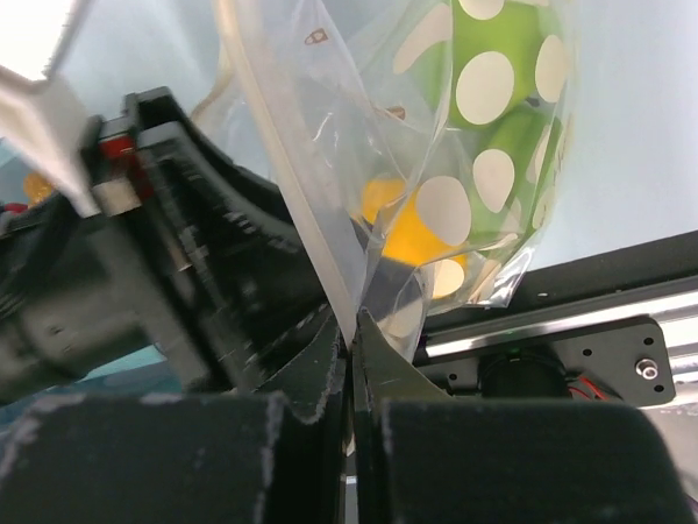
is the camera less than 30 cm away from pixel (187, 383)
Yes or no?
yes
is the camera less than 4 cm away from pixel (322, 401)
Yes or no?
no
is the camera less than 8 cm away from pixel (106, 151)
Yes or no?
no
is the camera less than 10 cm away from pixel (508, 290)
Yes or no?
no
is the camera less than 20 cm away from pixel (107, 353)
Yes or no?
yes
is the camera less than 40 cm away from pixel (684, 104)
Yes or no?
yes
